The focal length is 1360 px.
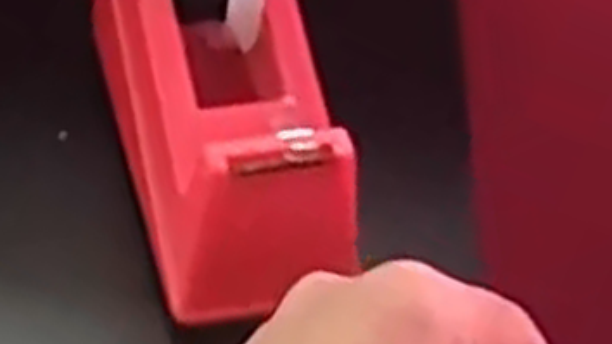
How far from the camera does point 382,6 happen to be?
0.560 m

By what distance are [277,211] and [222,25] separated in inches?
3.03

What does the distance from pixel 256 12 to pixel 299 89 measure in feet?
0.097

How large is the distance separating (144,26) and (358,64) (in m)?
0.140

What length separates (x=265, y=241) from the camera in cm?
40.4

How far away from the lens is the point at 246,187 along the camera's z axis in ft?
1.298

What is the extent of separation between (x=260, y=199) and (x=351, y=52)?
17.6cm

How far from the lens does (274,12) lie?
0.445m

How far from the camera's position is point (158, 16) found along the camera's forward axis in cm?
44.0

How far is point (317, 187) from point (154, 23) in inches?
3.32

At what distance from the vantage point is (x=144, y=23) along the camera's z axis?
44.2 cm

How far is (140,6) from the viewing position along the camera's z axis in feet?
1.449

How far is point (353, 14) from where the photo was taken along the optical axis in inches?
21.99

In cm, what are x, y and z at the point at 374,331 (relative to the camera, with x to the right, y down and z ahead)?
(1.5, 3.6, 31.0)

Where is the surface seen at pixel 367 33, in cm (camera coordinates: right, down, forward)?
(2.5, -5.6, 56.0)

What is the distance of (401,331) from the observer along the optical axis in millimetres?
310

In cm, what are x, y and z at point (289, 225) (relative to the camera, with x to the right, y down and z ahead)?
(-0.5, 1.6, 40.2)
